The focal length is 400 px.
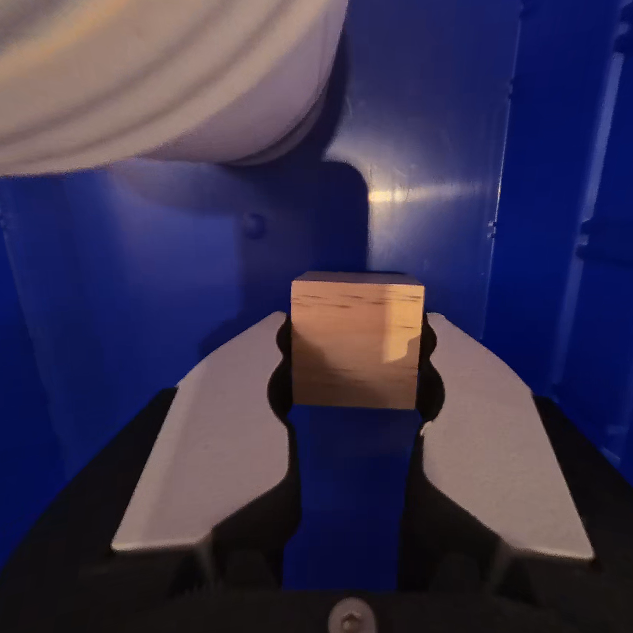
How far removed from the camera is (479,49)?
0.136m

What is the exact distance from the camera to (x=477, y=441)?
7.5 centimetres

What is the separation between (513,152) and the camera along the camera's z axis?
136 mm

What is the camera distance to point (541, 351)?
0.118m

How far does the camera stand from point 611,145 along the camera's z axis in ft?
0.304

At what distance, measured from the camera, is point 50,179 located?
15.8 centimetres

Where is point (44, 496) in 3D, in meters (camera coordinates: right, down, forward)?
(-0.112, 0.078, 0.178)

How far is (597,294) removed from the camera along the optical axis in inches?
3.77

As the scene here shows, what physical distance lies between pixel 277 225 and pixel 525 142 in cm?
8.9

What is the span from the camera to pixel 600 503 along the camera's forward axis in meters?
0.061

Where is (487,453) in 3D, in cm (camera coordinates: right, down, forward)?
(3.4, 2.7, 7.2)

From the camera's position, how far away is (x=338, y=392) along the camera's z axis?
0.123 m

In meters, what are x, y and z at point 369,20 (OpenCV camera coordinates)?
(0.019, -0.095, 0.138)
